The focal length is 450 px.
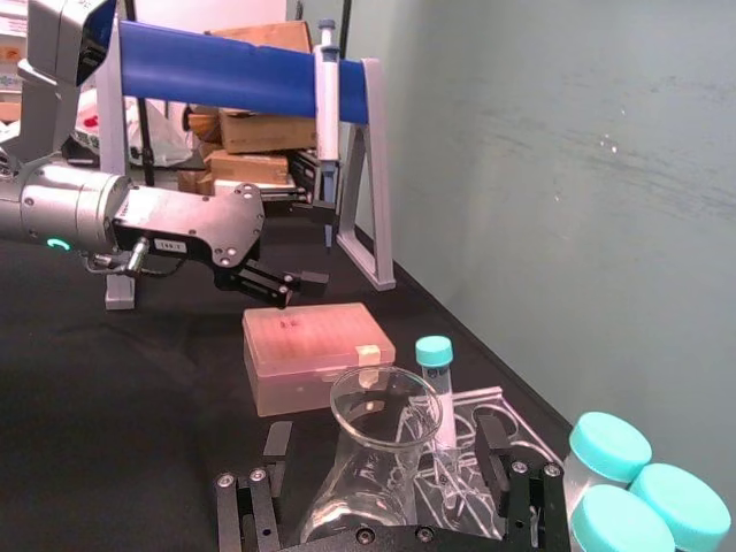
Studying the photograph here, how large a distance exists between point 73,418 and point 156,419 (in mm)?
59

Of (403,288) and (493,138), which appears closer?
(403,288)

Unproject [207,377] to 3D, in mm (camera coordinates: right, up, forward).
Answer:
(-138, -88, 394)

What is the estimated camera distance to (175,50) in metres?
0.434

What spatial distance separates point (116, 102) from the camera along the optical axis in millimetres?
422

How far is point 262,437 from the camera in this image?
344mm

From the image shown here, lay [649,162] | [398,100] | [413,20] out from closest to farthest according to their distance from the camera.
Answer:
[649,162], [413,20], [398,100]

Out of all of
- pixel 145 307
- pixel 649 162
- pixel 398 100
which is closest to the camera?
pixel 145 307

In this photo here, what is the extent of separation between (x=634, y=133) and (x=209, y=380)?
72.0 centimetres

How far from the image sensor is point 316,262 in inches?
25.39

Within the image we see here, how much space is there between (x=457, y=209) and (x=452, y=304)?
0.810ft

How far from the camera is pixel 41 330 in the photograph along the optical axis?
16.43 inches

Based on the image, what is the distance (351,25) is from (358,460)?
70.49 inches

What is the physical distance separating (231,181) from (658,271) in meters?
1.570

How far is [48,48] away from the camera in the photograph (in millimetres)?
217

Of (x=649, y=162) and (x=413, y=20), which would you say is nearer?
(x=649, y=162)

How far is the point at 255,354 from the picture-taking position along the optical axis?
35.5 cm

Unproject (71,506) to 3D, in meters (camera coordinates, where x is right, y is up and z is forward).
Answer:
(-0.179, -0.140, 0.273)

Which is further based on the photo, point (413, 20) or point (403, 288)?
point (413, 20)

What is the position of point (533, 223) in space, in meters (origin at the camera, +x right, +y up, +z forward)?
(0.339, 0.109, 0.918)

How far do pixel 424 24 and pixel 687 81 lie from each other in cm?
77.4

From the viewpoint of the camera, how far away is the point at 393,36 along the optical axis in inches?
54.37

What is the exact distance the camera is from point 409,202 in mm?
1358
